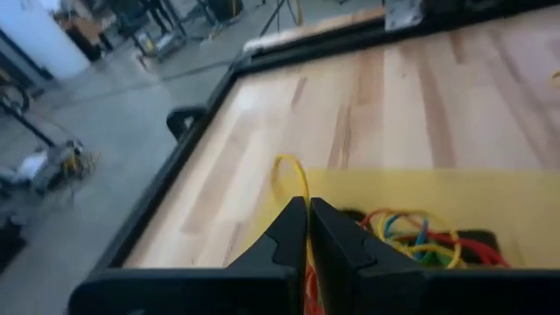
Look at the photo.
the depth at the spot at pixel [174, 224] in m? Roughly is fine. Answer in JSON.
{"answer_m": 0.33}
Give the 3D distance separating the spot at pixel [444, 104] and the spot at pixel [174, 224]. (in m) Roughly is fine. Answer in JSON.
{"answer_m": 0.33}
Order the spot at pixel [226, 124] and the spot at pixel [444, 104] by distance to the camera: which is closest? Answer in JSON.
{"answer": "spot at pixel [444, 104]"}
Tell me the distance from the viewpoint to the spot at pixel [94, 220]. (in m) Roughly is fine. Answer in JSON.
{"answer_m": 1.87}
